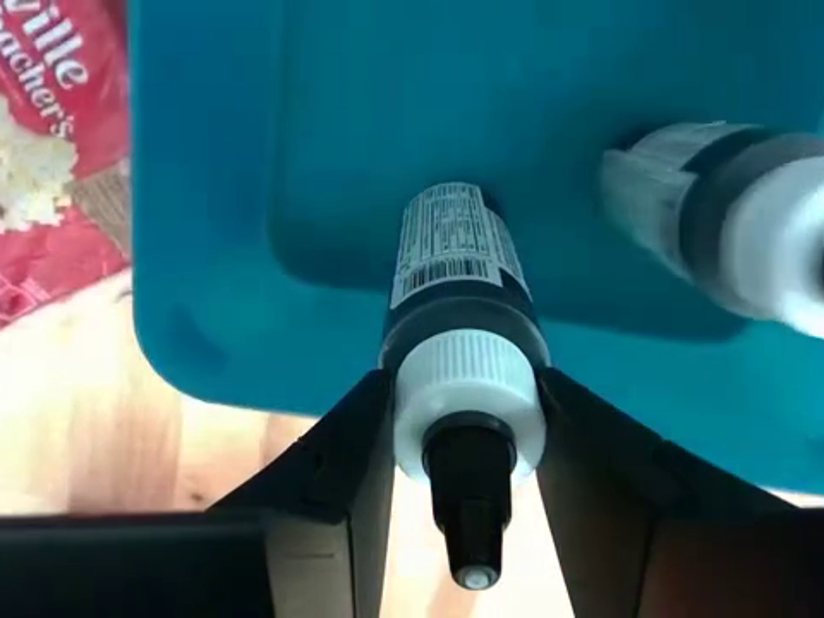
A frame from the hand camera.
In the photo, the popcorn packet at pixel (14, 139) is found to the left of the gripper.
From the fingertips, the distance to the small bottle at pixel (455, 344) comes to 2.0 centimeters.
Seen from the hand camera, aiming at the popcorn packet at pixel (14, 139) calls for a shift up.
The approach-axis offset between the TCP and the popcorn packet at pixel (14, 139) is 7.5 centimeters.
